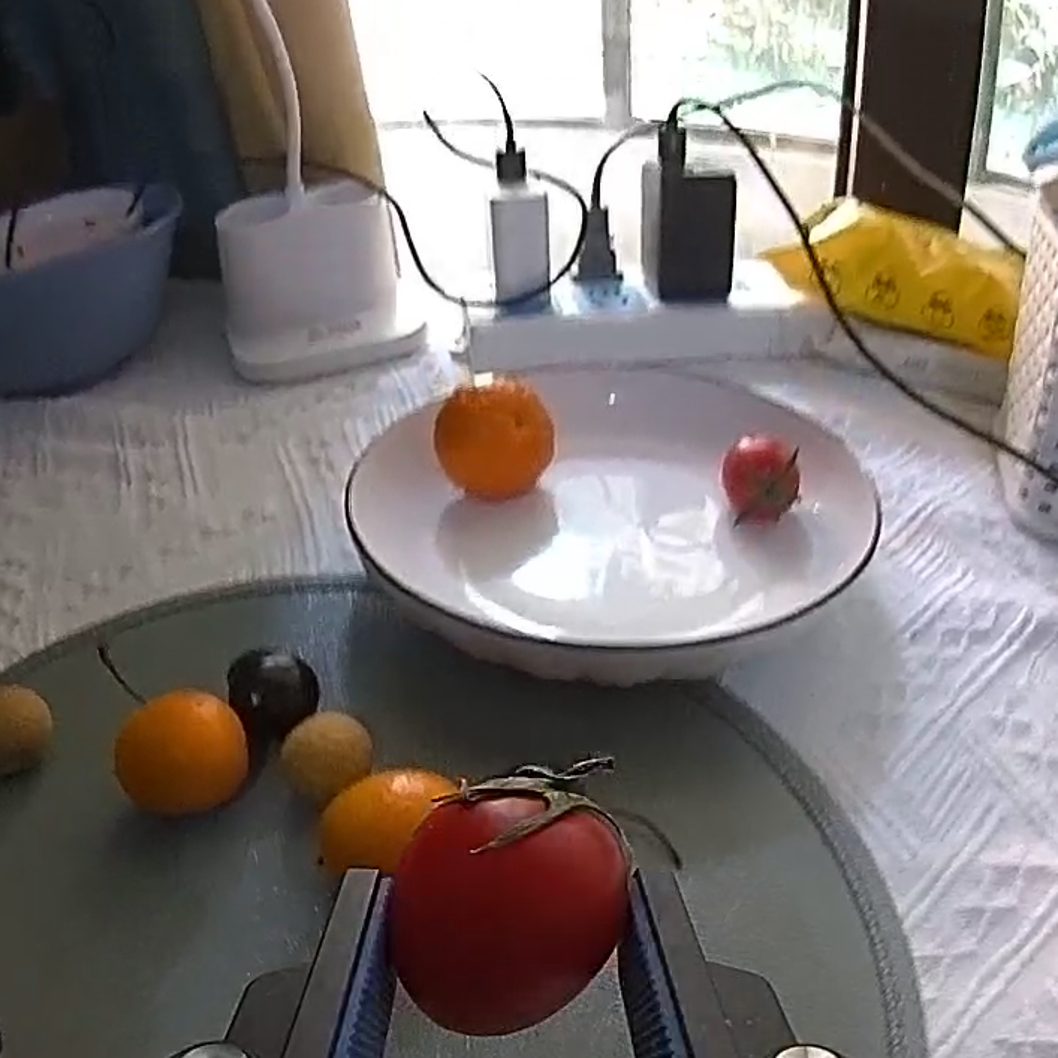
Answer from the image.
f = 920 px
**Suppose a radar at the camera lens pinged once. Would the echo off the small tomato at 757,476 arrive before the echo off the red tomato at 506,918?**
No

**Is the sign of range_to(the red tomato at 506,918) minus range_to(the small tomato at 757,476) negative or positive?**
Negative

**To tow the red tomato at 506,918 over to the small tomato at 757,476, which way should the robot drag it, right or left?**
Right

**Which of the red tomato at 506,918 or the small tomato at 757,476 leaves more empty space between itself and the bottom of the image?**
The small tomato

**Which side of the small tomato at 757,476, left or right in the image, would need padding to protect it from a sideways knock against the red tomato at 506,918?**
Left

